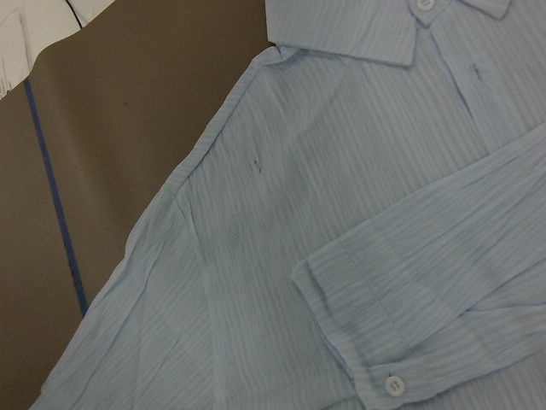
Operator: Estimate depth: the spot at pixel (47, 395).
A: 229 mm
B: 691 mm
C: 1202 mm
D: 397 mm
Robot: D
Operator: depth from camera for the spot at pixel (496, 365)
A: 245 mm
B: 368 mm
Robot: A
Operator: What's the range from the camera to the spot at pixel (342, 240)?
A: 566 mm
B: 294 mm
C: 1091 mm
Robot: B
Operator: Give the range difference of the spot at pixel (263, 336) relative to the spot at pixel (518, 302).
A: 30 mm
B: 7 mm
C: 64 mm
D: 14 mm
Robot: C
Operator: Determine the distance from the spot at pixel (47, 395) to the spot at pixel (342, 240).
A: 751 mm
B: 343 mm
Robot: B
